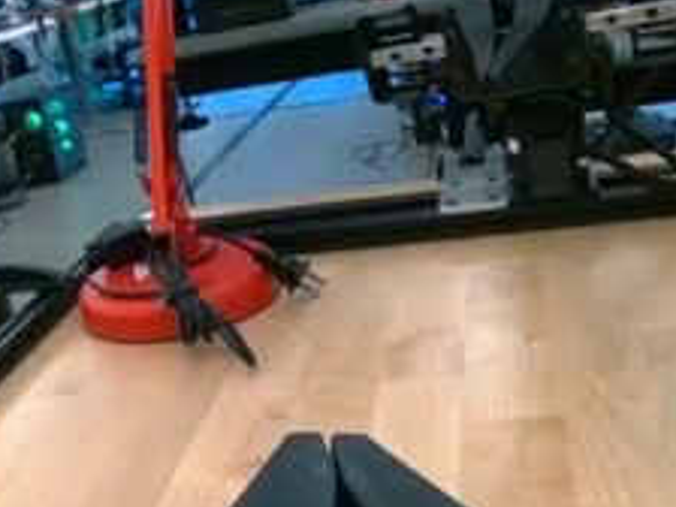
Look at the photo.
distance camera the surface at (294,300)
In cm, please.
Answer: Approximately 69.0 centimetres
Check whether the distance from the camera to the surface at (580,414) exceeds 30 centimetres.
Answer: Yes
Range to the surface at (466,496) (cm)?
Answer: Approximately 43.2 centimetres
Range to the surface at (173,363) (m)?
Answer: Approximately 0.615 metres
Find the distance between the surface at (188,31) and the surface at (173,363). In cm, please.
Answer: Approximately 62.6 centimetres
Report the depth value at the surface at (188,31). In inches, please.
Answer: Approximately 45.0 inches
